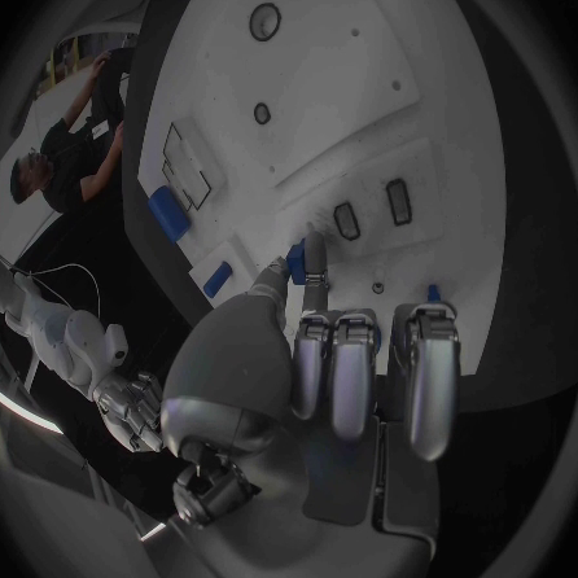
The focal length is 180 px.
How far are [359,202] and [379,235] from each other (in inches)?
0.91

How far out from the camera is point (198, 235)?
230mm

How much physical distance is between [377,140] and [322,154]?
3.8cm

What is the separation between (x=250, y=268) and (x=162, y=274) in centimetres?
40.5

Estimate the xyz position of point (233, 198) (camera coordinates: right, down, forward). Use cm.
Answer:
(-5.5, -7.3, 16.5)

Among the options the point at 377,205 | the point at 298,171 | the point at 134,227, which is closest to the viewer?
the point at 377,205

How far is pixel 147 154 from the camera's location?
0.592 feet

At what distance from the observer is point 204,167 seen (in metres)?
0.136

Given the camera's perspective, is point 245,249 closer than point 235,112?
No

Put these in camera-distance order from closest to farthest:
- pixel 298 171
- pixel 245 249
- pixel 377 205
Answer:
pixel 377 205 < pixel 298 171 < pixel 245 249

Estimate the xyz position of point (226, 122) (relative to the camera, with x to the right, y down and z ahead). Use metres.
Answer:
(-0.052, -0.112, 0.118)

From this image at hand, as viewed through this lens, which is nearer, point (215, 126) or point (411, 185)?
point (411, 185)

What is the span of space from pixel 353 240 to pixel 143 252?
23.16 inches

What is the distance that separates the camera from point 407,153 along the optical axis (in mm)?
74

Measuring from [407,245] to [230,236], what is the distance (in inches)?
6.85

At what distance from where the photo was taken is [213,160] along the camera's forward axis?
143 mm

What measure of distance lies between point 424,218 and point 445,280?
5.3 cm

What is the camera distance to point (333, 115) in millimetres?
82

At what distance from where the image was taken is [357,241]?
0.124 metres

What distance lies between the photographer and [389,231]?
0.106 meters

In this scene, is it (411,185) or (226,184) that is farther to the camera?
(226,184)

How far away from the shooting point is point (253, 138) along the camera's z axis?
0.363 feet

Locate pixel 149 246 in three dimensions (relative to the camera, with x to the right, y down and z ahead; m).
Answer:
(-0.376, -0.093, 0.387)
